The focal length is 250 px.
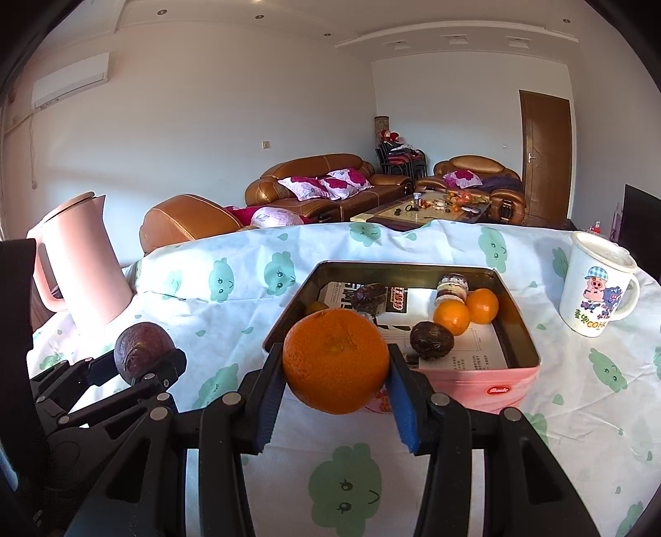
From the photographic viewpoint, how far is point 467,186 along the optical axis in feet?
9.353

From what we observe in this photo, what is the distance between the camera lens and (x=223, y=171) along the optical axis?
226.3 centimetres

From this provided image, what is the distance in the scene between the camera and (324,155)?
3.028 m

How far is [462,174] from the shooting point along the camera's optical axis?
117.18 inches

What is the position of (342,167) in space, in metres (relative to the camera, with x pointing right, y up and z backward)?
(0.126, 1.563, -3.149)

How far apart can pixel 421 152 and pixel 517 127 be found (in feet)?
5.849

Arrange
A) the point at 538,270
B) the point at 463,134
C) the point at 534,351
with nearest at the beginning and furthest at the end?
1. the point at 534,351
2. the point at 538,270
3. the point at 463,134

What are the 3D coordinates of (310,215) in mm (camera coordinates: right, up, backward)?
(-192, 574, -2048)

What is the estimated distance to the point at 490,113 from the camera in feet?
8.992

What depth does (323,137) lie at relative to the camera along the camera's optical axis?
3.141 metres

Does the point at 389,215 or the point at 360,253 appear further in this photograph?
the point at 389,215

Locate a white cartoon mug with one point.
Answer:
(595, 289)

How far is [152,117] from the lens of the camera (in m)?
1.475

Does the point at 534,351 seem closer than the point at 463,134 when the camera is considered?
Yes

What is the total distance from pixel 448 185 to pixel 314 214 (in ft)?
6.799

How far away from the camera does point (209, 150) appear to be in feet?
6.772

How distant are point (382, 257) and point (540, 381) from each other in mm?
222

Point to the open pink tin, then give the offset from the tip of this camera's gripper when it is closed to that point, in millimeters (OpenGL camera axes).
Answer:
[512, 384], offset (115, -28, 5)

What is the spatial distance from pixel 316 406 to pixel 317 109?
376.4 cm
